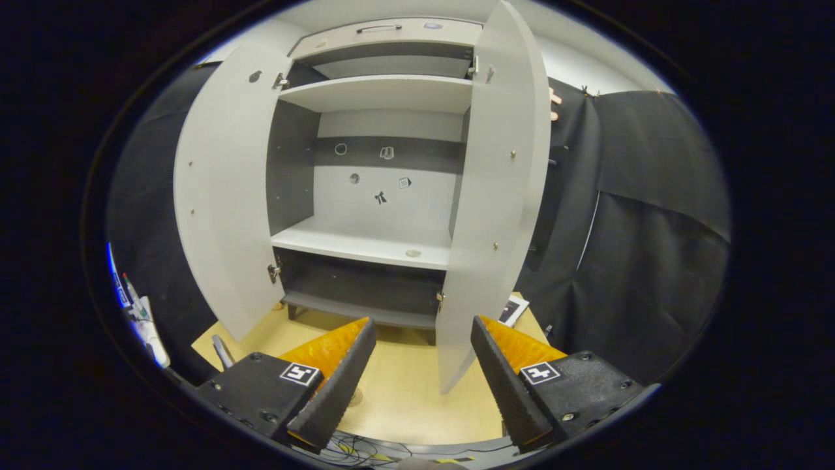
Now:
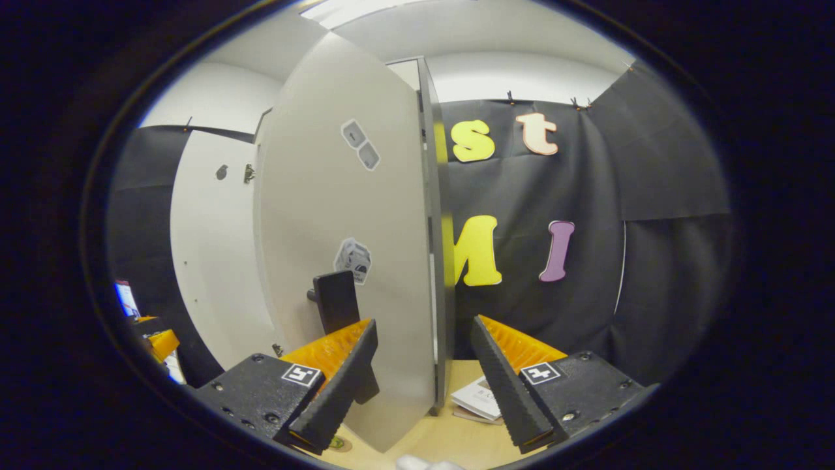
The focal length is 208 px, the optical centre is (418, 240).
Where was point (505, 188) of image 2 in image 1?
hidden
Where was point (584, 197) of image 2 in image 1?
[570, 162]
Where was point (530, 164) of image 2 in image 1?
hidden
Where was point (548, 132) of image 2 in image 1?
[553, 103]
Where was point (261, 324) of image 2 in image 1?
[261, 240]
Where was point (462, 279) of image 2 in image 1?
hidden
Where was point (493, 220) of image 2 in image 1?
hidden
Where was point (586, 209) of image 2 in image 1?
[568, 171]
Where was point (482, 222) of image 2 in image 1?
hidden
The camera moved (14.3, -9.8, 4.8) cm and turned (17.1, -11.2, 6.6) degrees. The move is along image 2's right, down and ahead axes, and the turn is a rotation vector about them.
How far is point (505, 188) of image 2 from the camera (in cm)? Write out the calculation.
In image 1: hidden, so can't triangulate
Depth ≈ 78.2 cm
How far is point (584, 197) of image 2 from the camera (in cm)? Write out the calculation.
In image 1: (570, 162)
Lens distortion: too large to triangulate
Depth ≈ 66.1 cm
